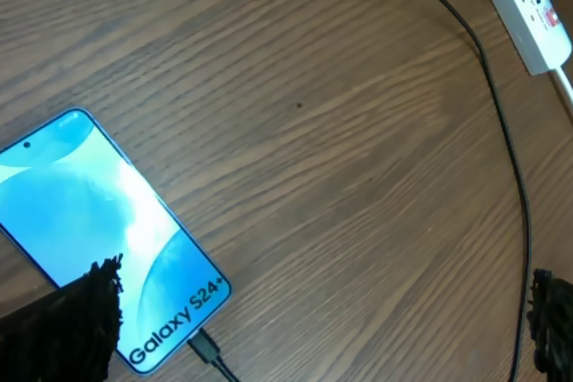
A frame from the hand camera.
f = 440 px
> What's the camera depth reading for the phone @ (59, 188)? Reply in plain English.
Along the camera's viewing axis, the phone is 25.5 centimetres out.
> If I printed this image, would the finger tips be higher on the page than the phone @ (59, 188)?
No.
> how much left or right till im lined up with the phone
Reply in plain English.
The TCP must translate sideways to align with the phone, by 15.9 centimetres left.
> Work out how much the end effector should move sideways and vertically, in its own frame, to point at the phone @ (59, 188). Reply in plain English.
Aligning the claw with the phone @ (59, 188) in the gripper's own frame takes 15.9 centimetres left and 6.5 centimetres down.
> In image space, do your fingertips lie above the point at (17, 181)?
No.
